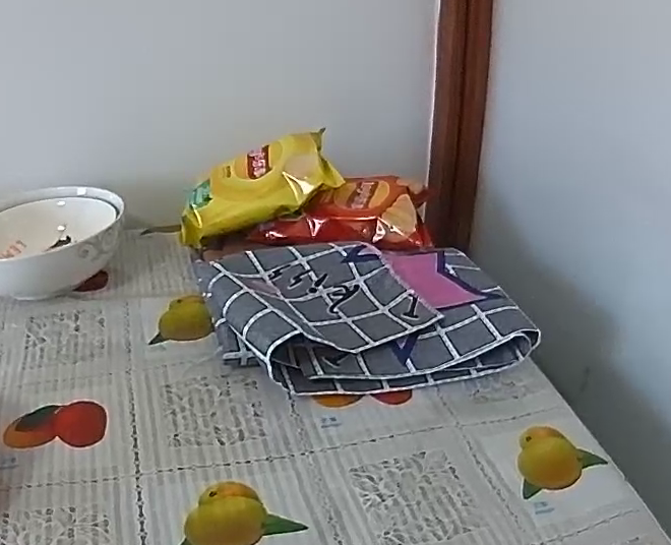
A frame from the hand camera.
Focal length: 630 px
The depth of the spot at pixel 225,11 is 711 millimetres.
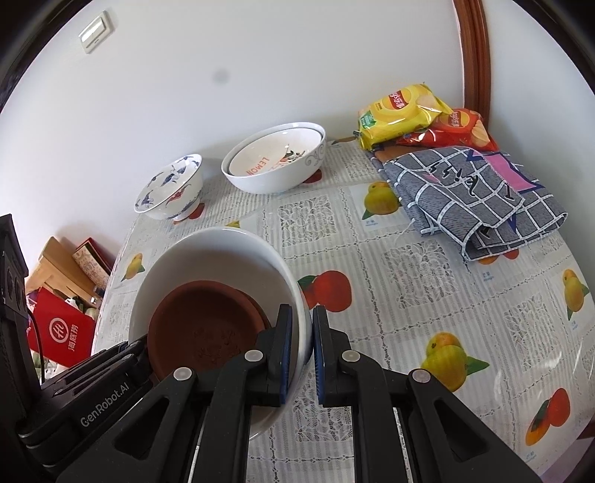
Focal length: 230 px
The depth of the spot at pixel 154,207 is 349 millimetres.
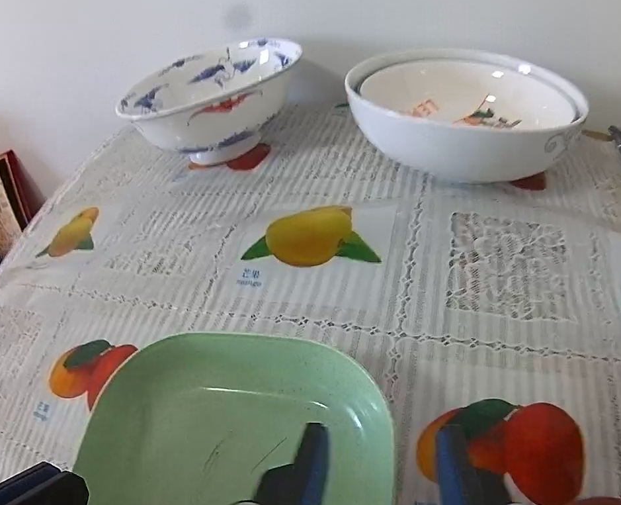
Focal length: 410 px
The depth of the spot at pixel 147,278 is 282 millimetres.
